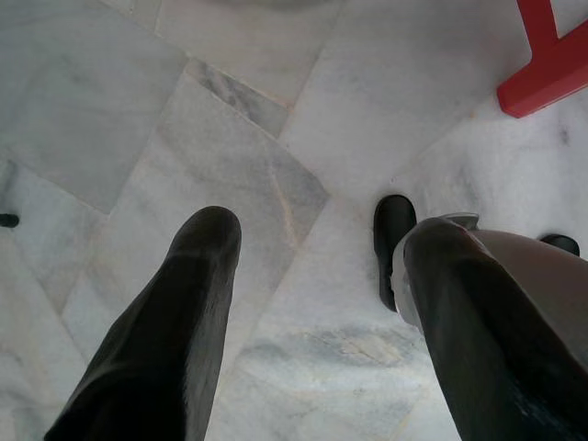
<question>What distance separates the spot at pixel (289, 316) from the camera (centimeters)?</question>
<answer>65.7</answer>
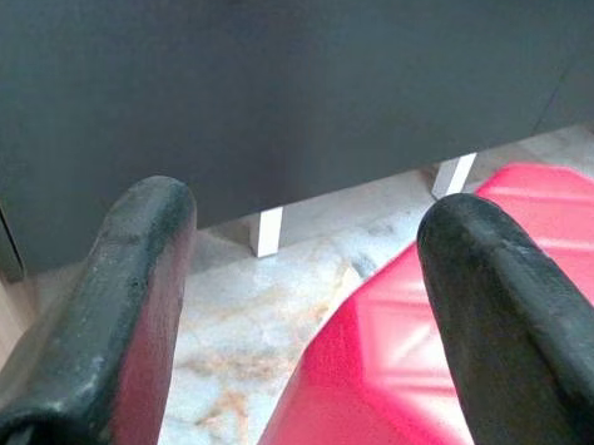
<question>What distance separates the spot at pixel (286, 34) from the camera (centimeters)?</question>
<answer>47.4</answer>
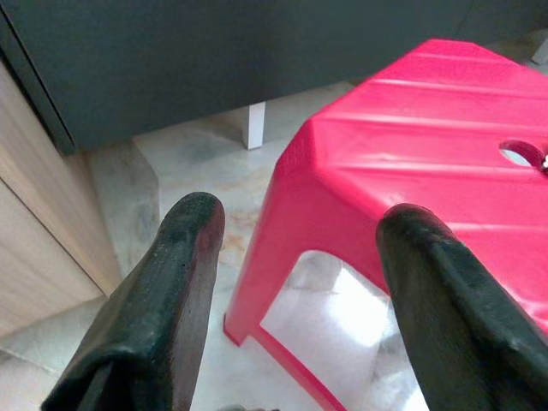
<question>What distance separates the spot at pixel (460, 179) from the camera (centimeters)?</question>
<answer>22.2</answer>
